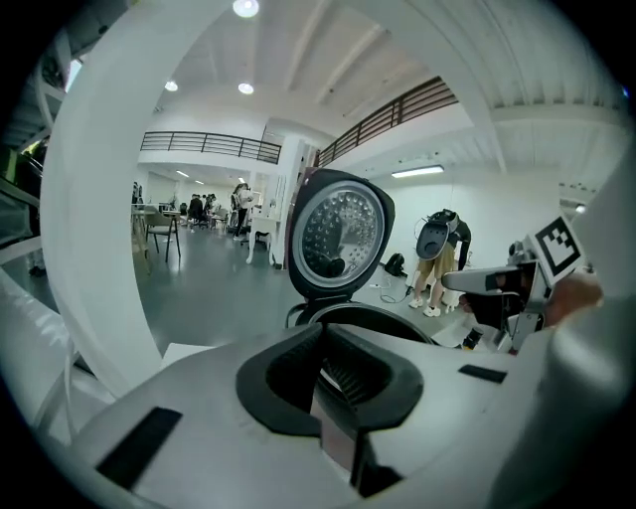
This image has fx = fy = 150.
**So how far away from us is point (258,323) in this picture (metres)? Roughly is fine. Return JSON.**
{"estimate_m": 1.2}

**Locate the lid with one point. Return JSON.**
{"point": [340, 234]}

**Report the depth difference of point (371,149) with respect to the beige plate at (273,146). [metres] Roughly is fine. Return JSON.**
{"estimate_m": null}

